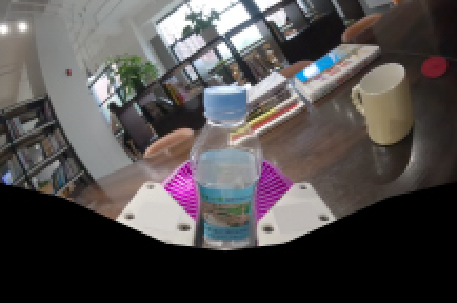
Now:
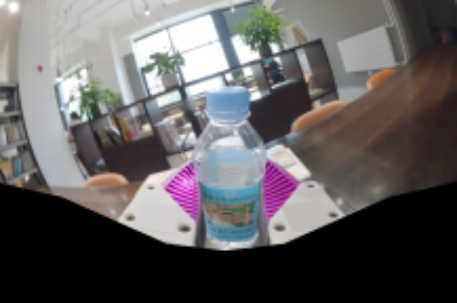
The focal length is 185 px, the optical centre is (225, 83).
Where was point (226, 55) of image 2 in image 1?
[249, 13]
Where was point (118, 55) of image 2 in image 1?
[145, 40]
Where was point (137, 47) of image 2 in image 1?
[161, 28]
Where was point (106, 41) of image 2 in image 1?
[129, 30]
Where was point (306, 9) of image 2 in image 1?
out of view
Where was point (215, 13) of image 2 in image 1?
out of view
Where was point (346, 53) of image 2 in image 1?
out of view
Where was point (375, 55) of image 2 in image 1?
out of view
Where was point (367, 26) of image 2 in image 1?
out of view
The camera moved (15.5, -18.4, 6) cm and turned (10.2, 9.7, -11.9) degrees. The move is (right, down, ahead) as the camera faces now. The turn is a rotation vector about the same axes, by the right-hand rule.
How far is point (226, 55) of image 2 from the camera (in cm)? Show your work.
Match in image 1: (249, 13)
Lens distortion: small
Without the rotation = (249, 13) rotated by (-10.2, -9.7, 11.9) degrees = (227, 52)
Shift in y = 52 - 55 = -3 px, too small to triangulate
Depth: about 608.3 cm
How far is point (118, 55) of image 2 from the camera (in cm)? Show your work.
Match in image 1: (145, 40)
Lens distortion: too large to triangulate
Depth: about 547.3 cm
